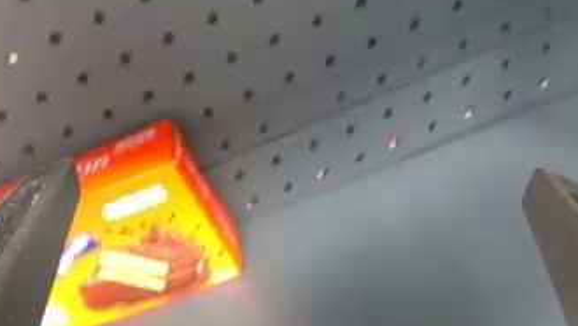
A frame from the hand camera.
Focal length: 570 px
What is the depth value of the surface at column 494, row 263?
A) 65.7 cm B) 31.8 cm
B
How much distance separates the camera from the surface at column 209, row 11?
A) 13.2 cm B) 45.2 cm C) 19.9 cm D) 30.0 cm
D
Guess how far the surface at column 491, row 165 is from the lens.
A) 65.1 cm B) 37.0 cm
B
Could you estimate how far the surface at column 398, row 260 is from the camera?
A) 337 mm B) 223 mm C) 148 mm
A
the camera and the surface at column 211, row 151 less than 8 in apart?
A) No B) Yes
A
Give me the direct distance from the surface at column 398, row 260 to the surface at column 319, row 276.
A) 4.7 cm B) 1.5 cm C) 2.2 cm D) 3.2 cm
A
